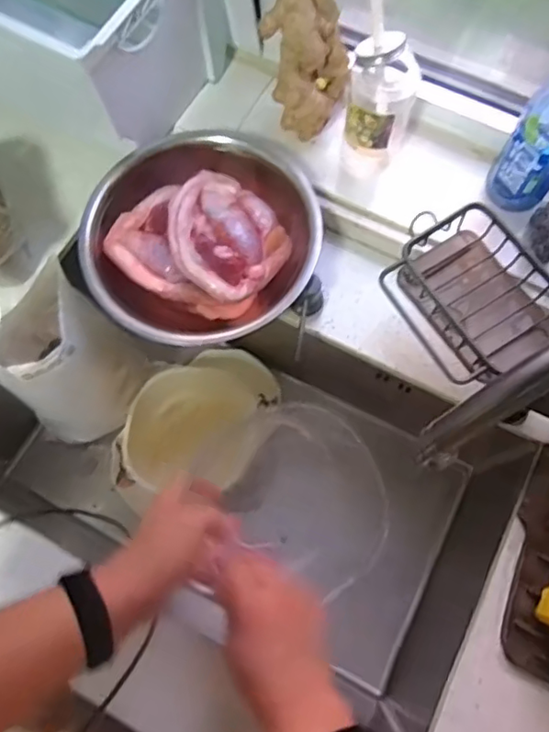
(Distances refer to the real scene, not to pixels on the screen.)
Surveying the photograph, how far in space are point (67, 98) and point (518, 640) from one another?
0.944 m

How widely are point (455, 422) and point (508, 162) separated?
15.17 inches

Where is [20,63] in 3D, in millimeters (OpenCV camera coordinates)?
(-355, -423, 774)

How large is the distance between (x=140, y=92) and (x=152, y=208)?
0.126m

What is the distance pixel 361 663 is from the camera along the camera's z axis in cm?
76.6

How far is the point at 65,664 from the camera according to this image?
1.331 ft

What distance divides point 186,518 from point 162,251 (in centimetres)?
30.7

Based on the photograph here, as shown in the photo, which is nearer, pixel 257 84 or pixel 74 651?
pixel 74 651

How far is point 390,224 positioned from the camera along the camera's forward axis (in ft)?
2.348

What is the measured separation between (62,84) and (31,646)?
787 millimetres

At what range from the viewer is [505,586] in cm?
59.8

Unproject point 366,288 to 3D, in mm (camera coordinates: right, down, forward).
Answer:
(114, -96, 692)

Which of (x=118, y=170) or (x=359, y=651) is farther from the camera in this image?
(x=359, y=651)

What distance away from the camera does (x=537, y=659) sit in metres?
0.572

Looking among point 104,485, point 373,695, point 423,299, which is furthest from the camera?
point 104,485

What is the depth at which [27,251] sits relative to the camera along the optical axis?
0.701 m

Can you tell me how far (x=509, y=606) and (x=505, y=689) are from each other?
0.246 feet

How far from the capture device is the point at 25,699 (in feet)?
1.266

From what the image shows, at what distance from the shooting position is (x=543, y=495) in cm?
61.4

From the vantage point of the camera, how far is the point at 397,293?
23.73 inches

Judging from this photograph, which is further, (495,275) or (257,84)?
(257,84)

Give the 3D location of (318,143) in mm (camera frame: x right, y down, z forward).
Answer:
(55, -283, 703)

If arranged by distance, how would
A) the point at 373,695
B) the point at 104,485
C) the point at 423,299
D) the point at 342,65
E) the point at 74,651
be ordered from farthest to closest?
the point at 104,485 → the point at 373,695 → the point at 342,65 → the point at 423,299 → the point at 74,651
